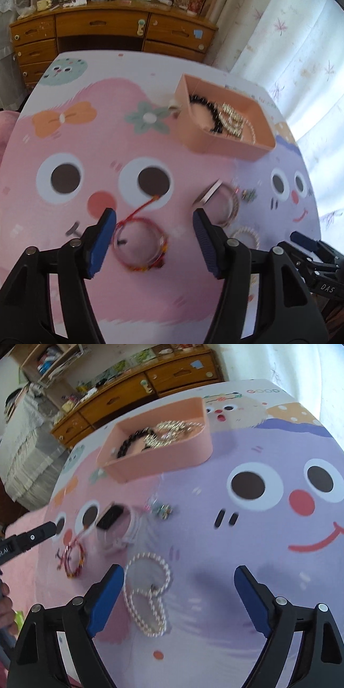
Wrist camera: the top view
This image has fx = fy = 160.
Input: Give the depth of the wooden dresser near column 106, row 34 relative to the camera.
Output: 0.556 m
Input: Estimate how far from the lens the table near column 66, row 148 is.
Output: 0.186 m
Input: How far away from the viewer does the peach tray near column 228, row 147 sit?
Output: 0.230 m
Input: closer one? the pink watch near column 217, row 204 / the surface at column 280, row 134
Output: the pink watch near column 217, row 204
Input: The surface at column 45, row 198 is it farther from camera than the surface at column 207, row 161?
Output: no
